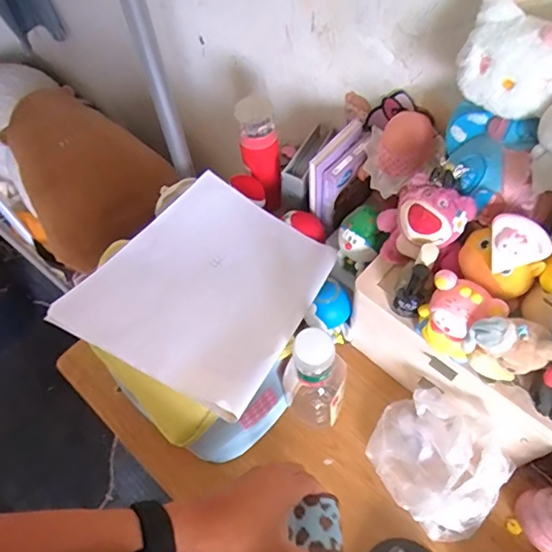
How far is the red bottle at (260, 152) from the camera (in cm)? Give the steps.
Opposite edges: (250, 94), (270, 211)
Physical size ~ 17.1 cm
Size in pixels = sqrt((270 - 250)**2 + (211 - 94)**2) = 119 px
Focal length ~ 510 px
Depth = focal length * physical size / size in pixels = 510 * 17.1 / 119 = 73.3 cm
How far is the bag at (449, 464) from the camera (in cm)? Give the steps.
Opposite edges: (396, 401), (474, 533)
Physical size ~ 16.9 cm
Size in pixels = sqrt((474 - 396)**2 + (533 - 401)**2) = 153 px
Depth = focal length * physical size / size in pixels = 510 * 16.9 / 153 = 56.3 cm
